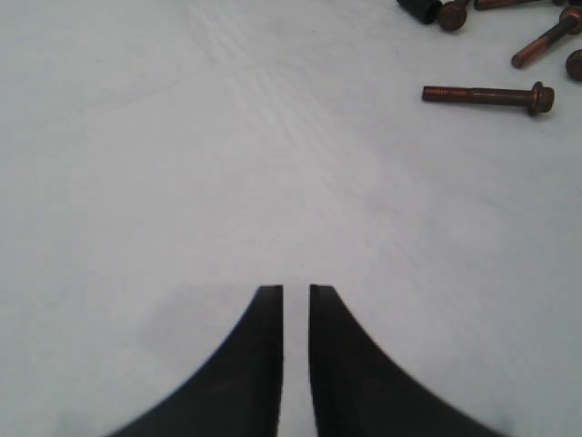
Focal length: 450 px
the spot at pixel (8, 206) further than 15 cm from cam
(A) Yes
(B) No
(A) Yes
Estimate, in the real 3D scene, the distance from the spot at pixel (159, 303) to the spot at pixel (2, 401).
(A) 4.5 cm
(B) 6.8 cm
(B) 6.8 cm
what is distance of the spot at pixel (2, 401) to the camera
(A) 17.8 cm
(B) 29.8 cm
(A) 17.8 cm
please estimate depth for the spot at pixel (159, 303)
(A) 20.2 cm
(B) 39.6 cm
(A) 20.2 cm
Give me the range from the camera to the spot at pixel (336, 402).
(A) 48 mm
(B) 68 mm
(B) 68 mm
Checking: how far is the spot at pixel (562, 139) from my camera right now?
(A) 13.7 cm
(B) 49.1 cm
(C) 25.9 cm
(C) 25.9 cm
